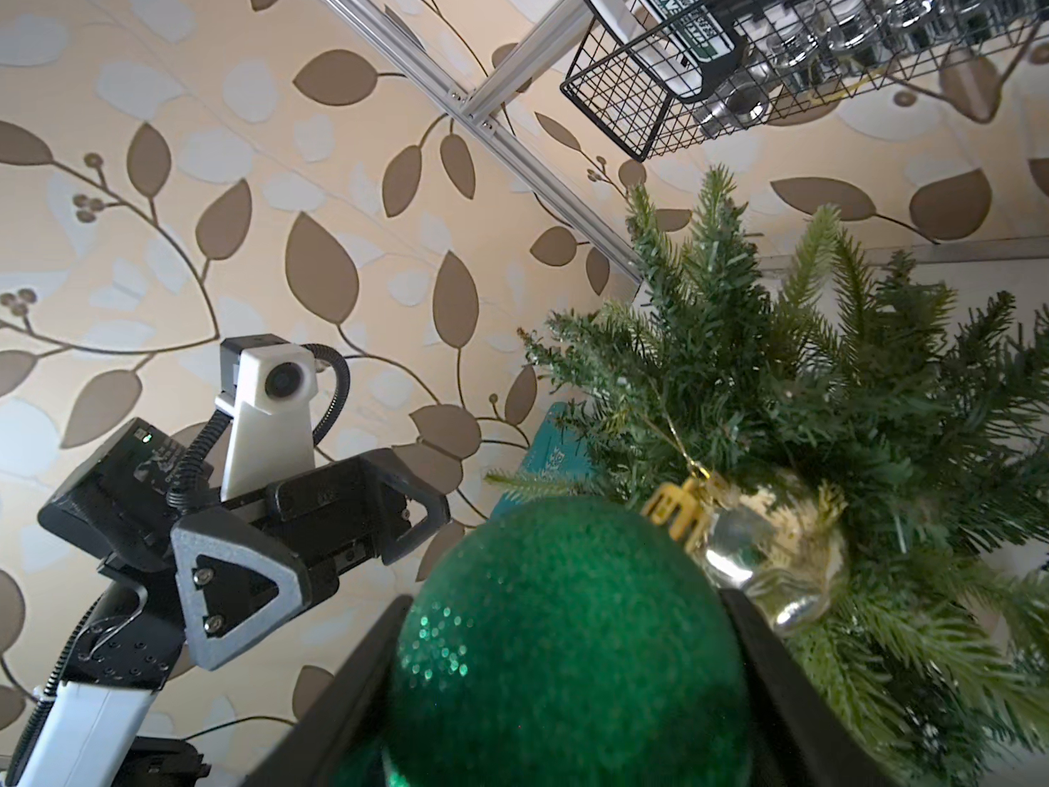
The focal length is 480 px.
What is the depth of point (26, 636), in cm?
61.8
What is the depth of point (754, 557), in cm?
16.3
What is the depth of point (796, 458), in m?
0.180
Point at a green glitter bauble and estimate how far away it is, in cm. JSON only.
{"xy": [571, 672], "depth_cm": 6.8}
